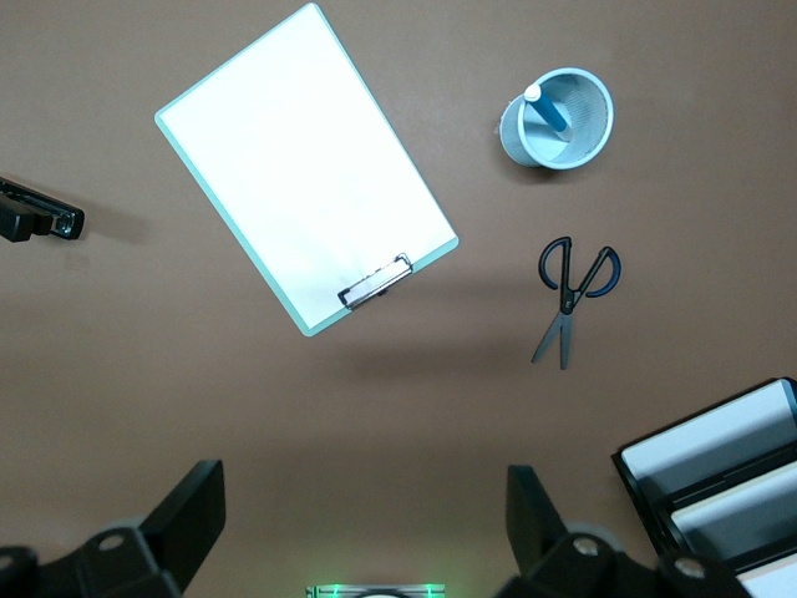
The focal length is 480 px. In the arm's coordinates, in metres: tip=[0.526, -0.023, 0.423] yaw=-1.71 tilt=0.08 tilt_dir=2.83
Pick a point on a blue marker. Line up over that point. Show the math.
Blue marker: at (536, 96)
Going straight down, the gripper lands at: (393, 284)
Gap right in the image ≈ 0.132 m
Gap up in the image ≈ 0.186 m
Image right, in the arm's axes = (cos(yaw), sin(yaw)) = (cos(-1.71), sin(-1.71)) = (-0.139, -0.990)
Image up, in the arm's axes = (-sin(yaw), cos(yaw)) = (0.990, -0.139)
Move = gap right × image right + gap up × image up = 0.132 × (-0.139, -0.990) + 0.186 × (0.990, -0.139) = (0.166, -0.157) m
Goal = tip + move = (0.526, -0.023) + (0.166, -0.157) = (0.692, -0.180) m
Distance to move = √(0.166² + (-0.157)²) = 0.228 m
Lined up before moving (within 0.02 m)? 0.228 ≥ 0.02, so no
